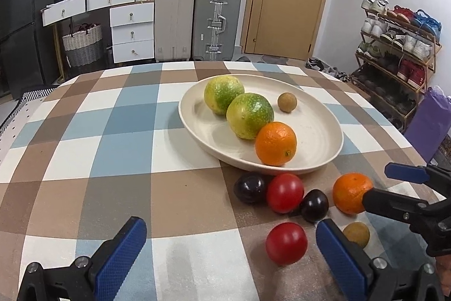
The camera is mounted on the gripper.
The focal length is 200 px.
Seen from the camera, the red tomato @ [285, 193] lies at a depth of 7 inches.
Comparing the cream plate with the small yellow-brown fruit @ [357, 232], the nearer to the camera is the small yellow-brown fruit.
